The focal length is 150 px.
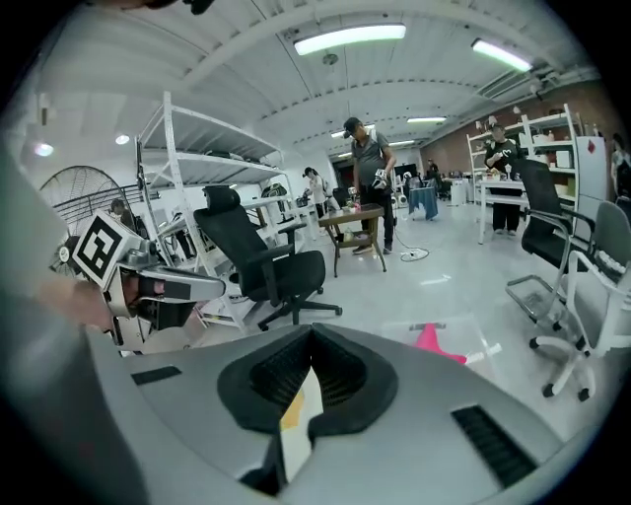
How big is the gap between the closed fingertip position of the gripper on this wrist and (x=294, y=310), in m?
1.096

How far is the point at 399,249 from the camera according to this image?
2.036m

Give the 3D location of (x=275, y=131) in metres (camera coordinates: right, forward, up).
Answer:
(-1.096, 3.876, 3.660)

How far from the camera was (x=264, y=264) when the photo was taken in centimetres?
74.6

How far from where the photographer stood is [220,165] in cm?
132.5

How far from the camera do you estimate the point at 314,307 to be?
1163 mm

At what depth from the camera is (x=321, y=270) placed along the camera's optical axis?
98.0 centimetres

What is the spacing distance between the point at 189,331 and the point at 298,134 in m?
5.854

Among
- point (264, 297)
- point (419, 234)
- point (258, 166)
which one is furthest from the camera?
point (419, 234)

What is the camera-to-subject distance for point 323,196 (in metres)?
3.792

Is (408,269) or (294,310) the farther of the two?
(408,269)

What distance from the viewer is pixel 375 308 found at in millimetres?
1129

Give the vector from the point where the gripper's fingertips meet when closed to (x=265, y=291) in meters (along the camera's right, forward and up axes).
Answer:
(-0.270, 0.773, -0.199)

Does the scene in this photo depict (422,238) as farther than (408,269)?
Yes

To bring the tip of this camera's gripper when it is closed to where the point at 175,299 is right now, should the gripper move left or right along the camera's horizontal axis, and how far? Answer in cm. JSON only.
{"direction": "left", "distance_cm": 15.3}

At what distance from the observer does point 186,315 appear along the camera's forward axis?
6.28 inches

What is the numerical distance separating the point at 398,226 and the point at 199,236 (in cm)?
357.0

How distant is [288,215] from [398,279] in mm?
2757

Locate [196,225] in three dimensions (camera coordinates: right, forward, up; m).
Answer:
(-0.807, 0.906, 0.175)

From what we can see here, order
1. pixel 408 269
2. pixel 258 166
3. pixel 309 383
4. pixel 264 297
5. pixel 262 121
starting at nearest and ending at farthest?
pixel 309 383, pixel 264 297, pixel 408 269, pixel 258 166, pixel 262 121

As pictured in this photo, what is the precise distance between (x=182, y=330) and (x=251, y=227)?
4.119 feet

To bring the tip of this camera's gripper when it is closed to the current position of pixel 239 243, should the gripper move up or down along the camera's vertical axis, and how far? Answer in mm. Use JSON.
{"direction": "up", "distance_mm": 102}

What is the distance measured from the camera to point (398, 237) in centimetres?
251.3

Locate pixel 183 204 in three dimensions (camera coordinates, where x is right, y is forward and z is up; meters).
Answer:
(-0.872, 0.826, 0.312)

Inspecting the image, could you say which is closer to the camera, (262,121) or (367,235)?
(367,235)

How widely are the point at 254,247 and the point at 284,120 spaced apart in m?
4.254

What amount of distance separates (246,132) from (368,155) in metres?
1.632
